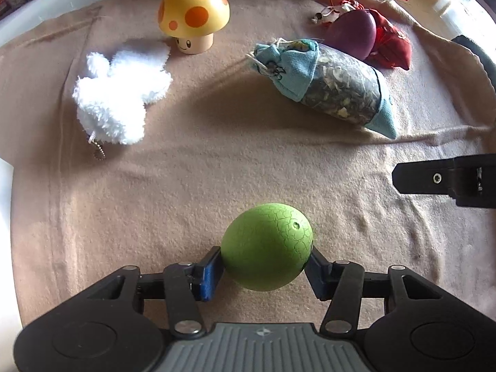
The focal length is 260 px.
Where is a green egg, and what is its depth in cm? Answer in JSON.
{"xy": [267, 244], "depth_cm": 11.4}
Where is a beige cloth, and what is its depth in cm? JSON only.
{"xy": [225, 144], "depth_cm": 20.1}
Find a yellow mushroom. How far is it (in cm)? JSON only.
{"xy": [195, 10], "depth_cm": 16.5}
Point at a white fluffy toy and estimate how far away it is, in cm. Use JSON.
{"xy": [111, 100], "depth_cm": 14.8}
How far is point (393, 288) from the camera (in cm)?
7.7
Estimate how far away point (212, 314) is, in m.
0.16
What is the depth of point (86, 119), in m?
0.14
